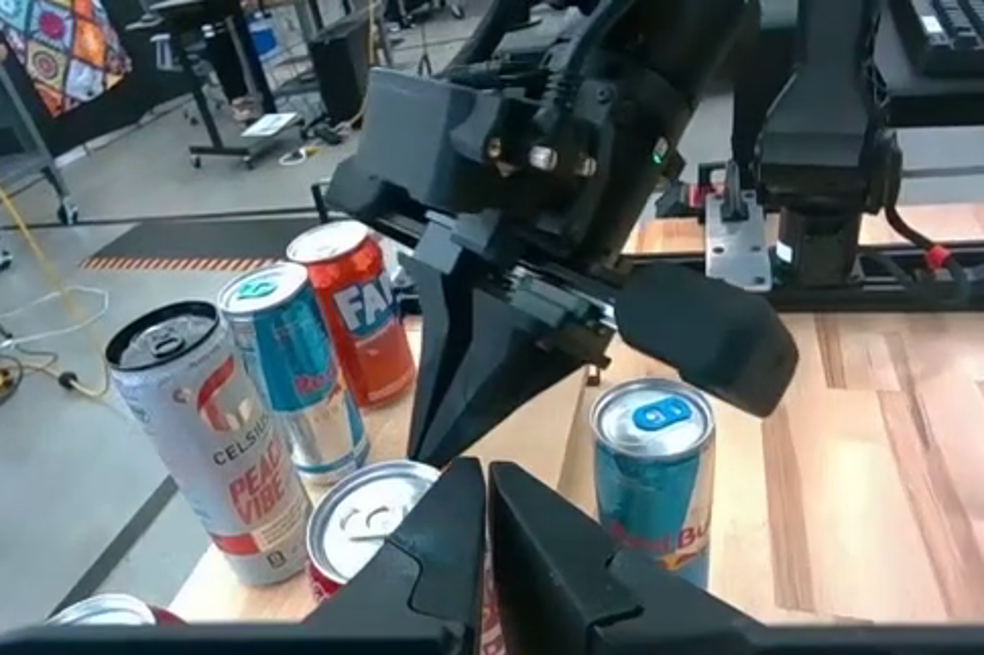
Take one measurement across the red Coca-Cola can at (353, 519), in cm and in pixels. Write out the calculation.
Real size ≈ 5.4 cm
Endpoints: (307, 575), (406, 459)
Size in the image = √((406 − 307)² + (575 − 459)²) = 153 px
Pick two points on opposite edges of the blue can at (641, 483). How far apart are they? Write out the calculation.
Real size ≈ 4.9 cm
Endpoints: (596, 483), (712, 483)
Size in the image = 712 − 596 = 116 px
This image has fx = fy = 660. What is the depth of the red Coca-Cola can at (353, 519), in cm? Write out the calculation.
Depth = focal length × real size ÷ size in the image = 660 × 5.4 ÷ 153 = 23.3 cm
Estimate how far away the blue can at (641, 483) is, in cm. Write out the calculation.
Depth = focal length × real size ÷ size in the image = 660 × 4.9 ÷ 116 = 27.9 cm
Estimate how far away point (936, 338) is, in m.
0.474
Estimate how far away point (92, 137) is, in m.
5.207
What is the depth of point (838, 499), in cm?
38.5
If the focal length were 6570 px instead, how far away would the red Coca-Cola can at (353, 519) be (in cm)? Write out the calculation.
Depth = focal length × real size ÷ size in the image = 6570 × 5.4 ÷ 153 = 231.9 cm
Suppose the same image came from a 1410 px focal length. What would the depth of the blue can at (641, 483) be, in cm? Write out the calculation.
Depth = focal length × real size ÷ size in the image = 1410 × 4.9 ÷ 116 = 59.6 cm
